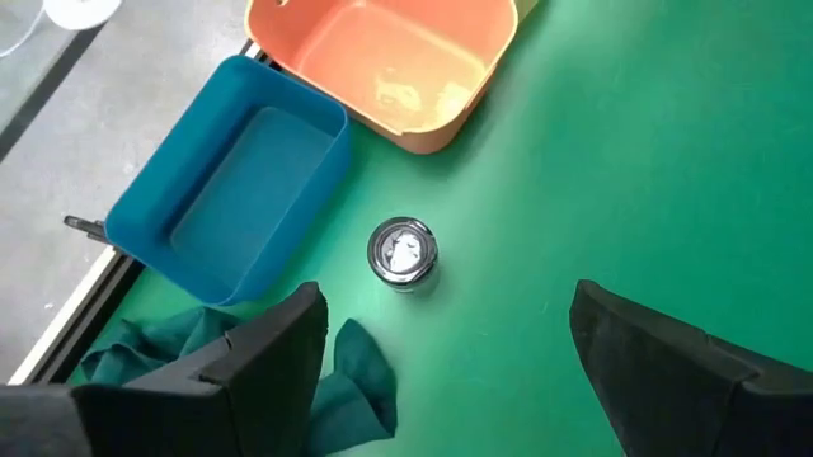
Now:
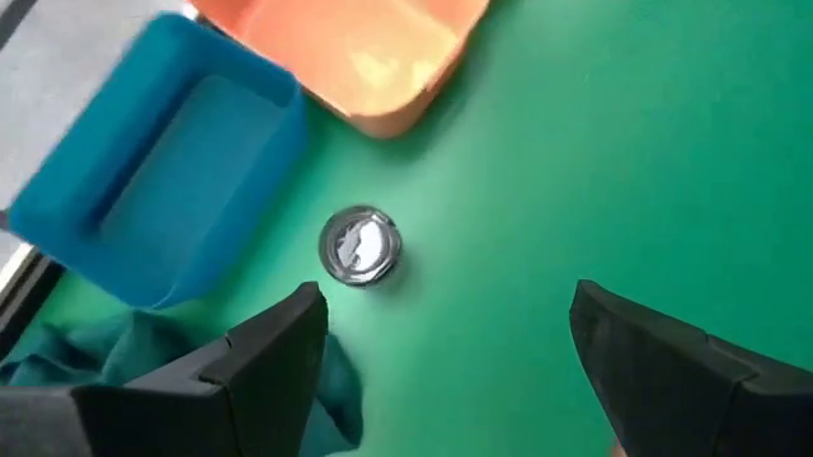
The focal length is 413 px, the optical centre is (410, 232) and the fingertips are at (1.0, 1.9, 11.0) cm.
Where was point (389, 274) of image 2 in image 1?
[425, 278]
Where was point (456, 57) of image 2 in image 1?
[488, 84]
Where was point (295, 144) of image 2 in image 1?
[343, 165]
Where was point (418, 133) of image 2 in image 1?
[454, 150]
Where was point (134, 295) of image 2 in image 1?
[203, 293]
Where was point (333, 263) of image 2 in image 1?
[380, 266]
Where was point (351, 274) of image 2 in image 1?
[394, 276]
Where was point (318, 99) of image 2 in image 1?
[365, 120]
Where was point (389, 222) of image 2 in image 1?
[427, 231]
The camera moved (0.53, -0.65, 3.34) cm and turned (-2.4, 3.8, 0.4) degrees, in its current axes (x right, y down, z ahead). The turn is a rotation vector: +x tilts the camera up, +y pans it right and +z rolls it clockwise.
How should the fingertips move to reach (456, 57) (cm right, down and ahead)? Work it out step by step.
Same point in image 1: (488, 84)
Lens distortion: small
With the camera's turn undone = (488, 84) rotated by (2.4, -3.8, -0.4) degrees = (460, 65)
Shift in y = 65 − 57 = 8 px, too small to triangulate
Depth by eye ≈ 30.2 cm
Right of the camera = (x − centre x) × depth / focal length = (456 − 410) × 30.2 / 413 = 3.4 cm
Down from the camera = (y − centre y) × depth / focal length = (57 − 232) × 30.2 / 413 = -12.8 cm
Offset = (right, down, depth) − fingertips = (3.4, -12.8, 30.2) − (1.0, 1.9, 11.0) = (2.4, -14.7, 19.2) cm
Is that point where the fingertips would close? no
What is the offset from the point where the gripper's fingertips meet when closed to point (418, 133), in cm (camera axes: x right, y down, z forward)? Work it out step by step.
Same point in image 1: (454, 150)
Lens distortion: small
With the camera's turn undone = (454, 150) rotated by (2.4, -3.8, -0.4) degrees = (426, 132)
Shift in x = 426 − 418 = 8 px, too small to triangulate
Depth by eye ≈ 34.5 cm
Right of the camera = (x − centre x) × depth / focal length = (418 − 410) × 34.5 / 413 = 0.7 cm
Down from the camera = (y − centre y) × depth / focal length = (133 − 232) × 34.5 / 413 = -8.3 cm
Offset = (right, down, depth) − fingertips = (0.7, -8.3, 34.5) − (1.0, 1.9, 11.0) = (-0.3, -10.2, 23.5) cm
Is that point where the fingertips would close? no
